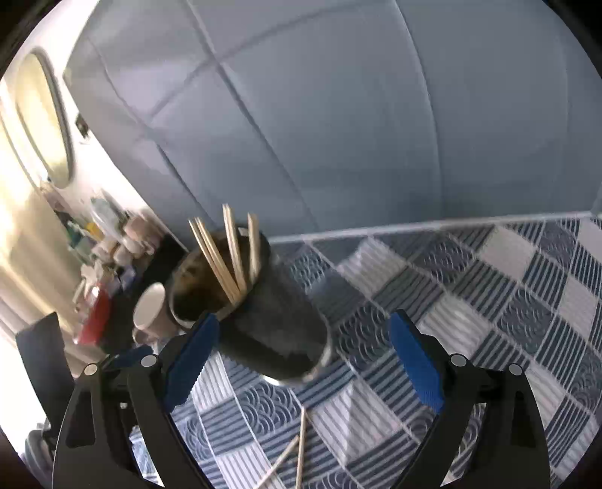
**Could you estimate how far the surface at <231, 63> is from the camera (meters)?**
Approximately 0.192 meters.

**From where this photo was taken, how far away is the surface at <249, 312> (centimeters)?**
Approximately 15.0 centimeters.

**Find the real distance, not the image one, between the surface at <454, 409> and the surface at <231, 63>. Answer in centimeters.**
Approximately 32.5 centimeters.

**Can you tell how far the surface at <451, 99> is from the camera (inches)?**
Approximately 6.4 inches.

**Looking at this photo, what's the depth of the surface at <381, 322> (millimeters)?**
Approximately 253 millimeters.

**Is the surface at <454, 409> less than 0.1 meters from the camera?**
Yes.

